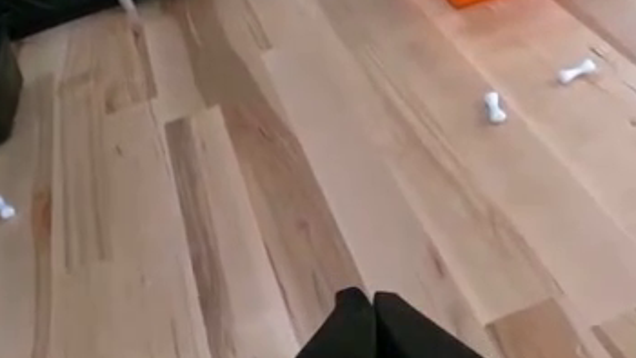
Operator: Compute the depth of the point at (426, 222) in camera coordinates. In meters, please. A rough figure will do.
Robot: 0.33 m, roughly.
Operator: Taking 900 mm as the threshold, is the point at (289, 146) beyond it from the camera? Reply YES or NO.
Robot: NO
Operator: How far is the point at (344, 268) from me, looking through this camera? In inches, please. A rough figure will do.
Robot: Maybe 13 in.
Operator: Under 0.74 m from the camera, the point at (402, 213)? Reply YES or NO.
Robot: YES
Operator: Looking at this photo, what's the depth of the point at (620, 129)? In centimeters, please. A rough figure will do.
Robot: 35 cm from the camera.
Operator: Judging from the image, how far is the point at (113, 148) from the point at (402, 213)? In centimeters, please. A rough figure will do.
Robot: My estimate is 23 cm.
